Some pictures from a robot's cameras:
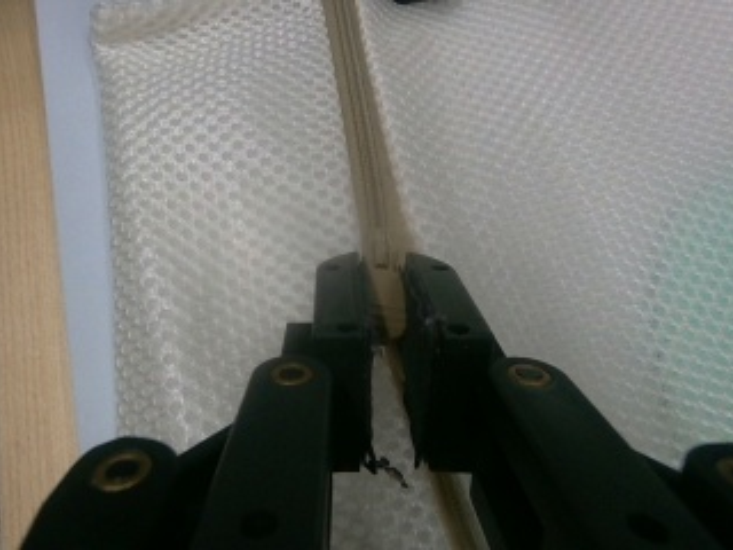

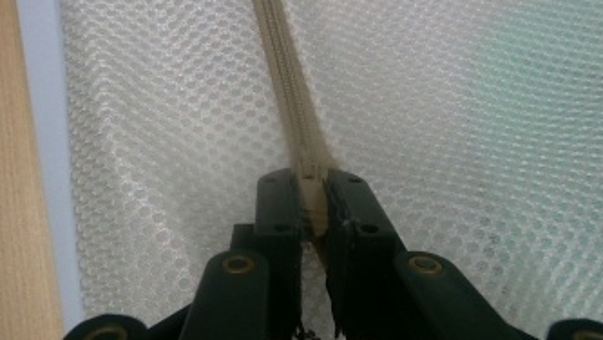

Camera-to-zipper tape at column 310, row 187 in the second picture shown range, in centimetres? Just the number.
10.1
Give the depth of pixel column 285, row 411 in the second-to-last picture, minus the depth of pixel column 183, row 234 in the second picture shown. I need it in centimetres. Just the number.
-5.3
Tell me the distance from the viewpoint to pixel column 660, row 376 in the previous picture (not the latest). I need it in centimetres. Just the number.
13.3
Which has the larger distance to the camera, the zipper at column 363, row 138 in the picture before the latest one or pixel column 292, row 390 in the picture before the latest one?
zipper at column 363, row 138 in the picture before the latest one
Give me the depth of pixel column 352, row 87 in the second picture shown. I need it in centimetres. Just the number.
14.6
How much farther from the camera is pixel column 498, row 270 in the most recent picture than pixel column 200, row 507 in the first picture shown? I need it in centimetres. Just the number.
6.8
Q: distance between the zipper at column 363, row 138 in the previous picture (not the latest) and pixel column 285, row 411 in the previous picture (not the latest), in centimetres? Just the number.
8.6
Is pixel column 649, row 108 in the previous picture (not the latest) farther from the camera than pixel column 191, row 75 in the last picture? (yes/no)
yes
